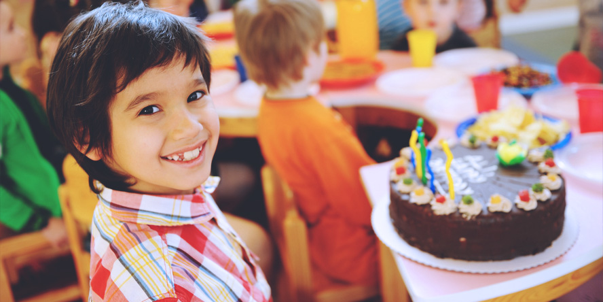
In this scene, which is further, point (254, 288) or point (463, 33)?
point (463, 33)

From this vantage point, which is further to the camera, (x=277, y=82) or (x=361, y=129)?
(x=361, y=129)

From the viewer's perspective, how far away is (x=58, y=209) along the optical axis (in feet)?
6.15

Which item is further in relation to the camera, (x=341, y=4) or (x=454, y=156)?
(x=341, y=4)

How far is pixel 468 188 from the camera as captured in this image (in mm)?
1068

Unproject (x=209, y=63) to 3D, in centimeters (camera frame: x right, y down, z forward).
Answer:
(-20, -19, 107)

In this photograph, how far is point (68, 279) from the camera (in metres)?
2.15

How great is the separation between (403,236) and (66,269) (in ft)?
5.86

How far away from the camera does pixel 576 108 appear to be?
156 centimetres

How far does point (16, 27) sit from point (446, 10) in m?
1.95

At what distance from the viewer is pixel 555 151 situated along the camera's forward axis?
1301 millimetres

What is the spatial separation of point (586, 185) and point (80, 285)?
188cm

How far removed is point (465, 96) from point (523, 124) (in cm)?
43

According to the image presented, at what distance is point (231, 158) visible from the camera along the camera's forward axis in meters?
2.58

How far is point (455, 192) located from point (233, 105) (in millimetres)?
1196

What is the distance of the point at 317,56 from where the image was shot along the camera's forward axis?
5.49ft

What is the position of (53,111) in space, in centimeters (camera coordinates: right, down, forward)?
(-47, -7, 93)

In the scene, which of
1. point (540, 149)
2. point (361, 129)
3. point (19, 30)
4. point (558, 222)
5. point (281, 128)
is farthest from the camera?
point (361, 129)

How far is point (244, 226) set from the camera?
1.71 meters

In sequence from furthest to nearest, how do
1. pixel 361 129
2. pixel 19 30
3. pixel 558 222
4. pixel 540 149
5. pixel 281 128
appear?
pixel 361 129 > pixel 19 30 > pixel 281 128 > pixel 540 149 > pixel 558 222

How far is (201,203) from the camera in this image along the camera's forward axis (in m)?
1.02

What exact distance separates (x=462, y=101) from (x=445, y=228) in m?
0.90

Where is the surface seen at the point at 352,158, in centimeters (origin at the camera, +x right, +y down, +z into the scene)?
(17, 3, 164)
